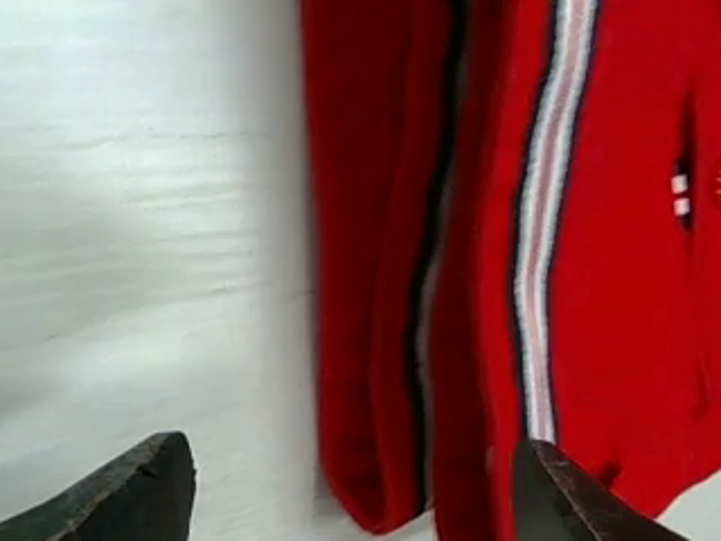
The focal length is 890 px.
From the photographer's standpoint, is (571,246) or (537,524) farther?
(571,246)

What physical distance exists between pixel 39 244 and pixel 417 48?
0.258 ft

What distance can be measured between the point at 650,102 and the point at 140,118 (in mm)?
124

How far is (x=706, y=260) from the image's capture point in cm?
26.4

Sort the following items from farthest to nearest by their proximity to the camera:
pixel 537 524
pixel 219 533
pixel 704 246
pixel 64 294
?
pixel 704 246
pixel 219 533
pixel 64 294
pixel 537 524

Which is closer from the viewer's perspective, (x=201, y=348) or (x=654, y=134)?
(x=201, y=348)

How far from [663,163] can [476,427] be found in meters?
0.09

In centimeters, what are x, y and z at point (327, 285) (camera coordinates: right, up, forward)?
(-0.7, -0.4, 19.1)

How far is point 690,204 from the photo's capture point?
0.25 m

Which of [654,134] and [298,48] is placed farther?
[654,134]

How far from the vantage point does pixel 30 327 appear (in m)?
0.16

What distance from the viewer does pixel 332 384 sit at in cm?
20.0

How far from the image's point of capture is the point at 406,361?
7.66 inches

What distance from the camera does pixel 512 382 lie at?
0.19 metres

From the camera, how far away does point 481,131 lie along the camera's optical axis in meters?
0.17

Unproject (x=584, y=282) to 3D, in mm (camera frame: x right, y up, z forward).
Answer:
(56, -3, 220)

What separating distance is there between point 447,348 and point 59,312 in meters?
0.08

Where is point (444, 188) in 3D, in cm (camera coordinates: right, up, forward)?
(1.7, 1.6, 18.1)

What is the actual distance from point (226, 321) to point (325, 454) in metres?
0.04

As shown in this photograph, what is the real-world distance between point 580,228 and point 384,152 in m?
0.06

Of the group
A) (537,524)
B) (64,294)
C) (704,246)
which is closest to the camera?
(537,524)

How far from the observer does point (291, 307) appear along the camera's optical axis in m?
0.20

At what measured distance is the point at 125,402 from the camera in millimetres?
176
